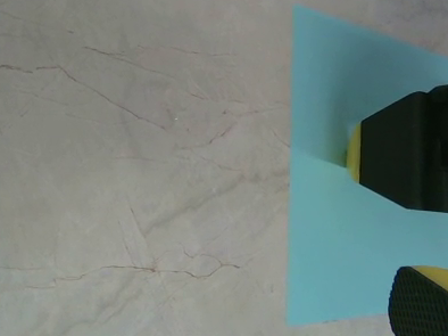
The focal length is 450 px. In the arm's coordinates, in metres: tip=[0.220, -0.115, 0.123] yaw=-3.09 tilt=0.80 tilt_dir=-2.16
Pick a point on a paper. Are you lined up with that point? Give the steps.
Paper: at (351, 238)
Going straight down, the gripper lands at: (31, 243)
Offset right in the image ≈ 0.200 m
Offset up in the image ≈ -0.009 m
Image right, in the arm's axes = (cos(yaw), sin(yaw)) = (cos(-3.09), sin(-3.09)) = (-0.999, -0.052)
Image up, in the arm's axes = (-sin(yaw), cos(yaw)) = (0.052, -0.999)
Move = offset right × image right + offset up × image up = 0.200 × (-0.999, -0.052) + (-0.009) × (0.052, -0.999) = (-0.200, -0.001) m
New position = tip + move = (0.220, -0.115) + (-0.200, -0.001) = (0.020, -0.116) m
Distance to move = √((-0.200)² + (-0.001)²) = 0.200 m
Lined up (within 0.02 m)? 0.200 ≥ 0.02, so no
